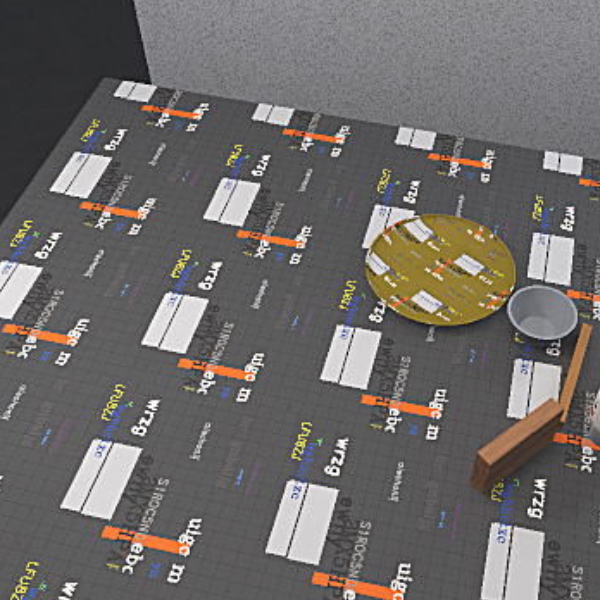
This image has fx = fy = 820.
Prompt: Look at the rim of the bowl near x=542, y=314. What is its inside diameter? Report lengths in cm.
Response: 7.6

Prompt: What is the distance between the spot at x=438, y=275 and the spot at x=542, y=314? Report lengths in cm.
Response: 14.1

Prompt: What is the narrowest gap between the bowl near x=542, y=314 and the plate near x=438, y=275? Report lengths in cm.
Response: 1.7

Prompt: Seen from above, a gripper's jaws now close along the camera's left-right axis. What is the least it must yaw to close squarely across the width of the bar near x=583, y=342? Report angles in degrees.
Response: 27

